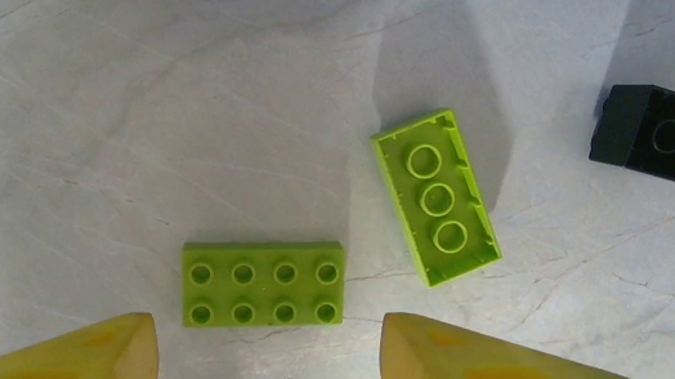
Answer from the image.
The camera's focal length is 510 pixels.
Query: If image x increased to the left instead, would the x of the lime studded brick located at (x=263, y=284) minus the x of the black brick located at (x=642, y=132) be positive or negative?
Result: positive
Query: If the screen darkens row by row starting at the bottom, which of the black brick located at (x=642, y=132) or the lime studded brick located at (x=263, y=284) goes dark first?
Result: the lime studded brick
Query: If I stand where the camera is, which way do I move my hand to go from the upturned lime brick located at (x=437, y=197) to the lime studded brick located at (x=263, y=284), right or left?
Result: left
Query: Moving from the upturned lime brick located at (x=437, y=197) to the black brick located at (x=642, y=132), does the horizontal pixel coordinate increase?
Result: yes
